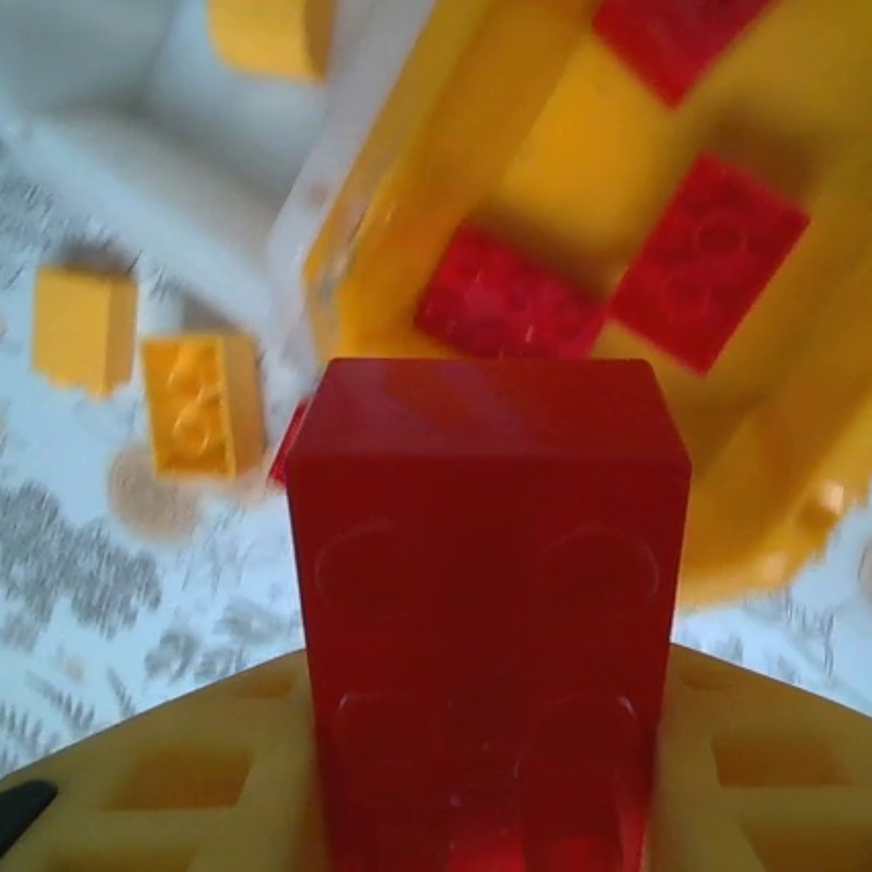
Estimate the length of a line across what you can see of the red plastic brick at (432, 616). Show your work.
Real size ≈ 3.1 cm
Edge pixels: (303, 616), (670, 616)
Apparent size = 670 - 303 = 367 px
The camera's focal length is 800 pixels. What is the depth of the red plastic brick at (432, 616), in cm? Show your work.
Distance from the camera = focal length × real size / apparent size = 800 × 3.1 / 367 = 6.8 cm
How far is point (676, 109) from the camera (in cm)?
21.9
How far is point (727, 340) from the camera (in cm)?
20.4
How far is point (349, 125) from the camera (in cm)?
16.5
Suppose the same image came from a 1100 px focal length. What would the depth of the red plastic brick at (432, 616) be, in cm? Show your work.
Distance from the camera = focal length × real size / apparent size = 1100 × 3.1 / 367 = 9.3 cm
